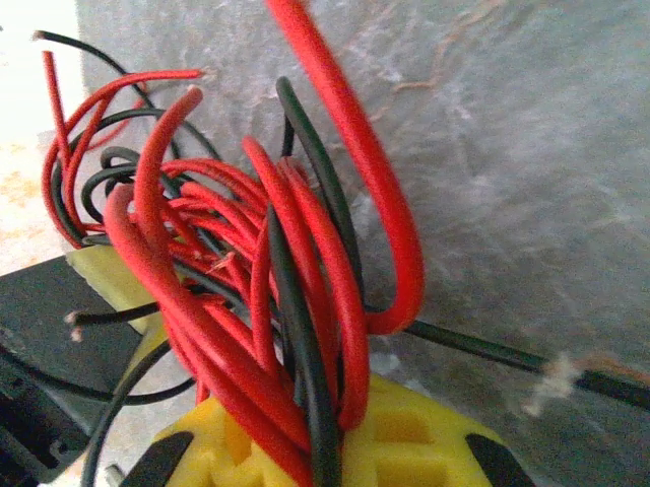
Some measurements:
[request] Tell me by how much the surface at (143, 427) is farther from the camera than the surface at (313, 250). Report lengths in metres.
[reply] Approximately 0.278 m.
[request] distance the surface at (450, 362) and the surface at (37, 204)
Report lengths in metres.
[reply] Approximately 0.751 m.
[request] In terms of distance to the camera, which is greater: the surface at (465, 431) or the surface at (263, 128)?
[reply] The surface at (263, 128).
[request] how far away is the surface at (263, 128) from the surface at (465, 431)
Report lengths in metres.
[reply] Approximately 0.105 m.
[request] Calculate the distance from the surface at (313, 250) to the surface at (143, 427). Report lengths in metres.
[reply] Approximately 0.362 m.
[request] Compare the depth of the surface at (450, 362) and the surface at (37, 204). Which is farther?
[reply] The surface at (37, 204).
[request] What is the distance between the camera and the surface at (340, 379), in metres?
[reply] Approximately 0.069 m.
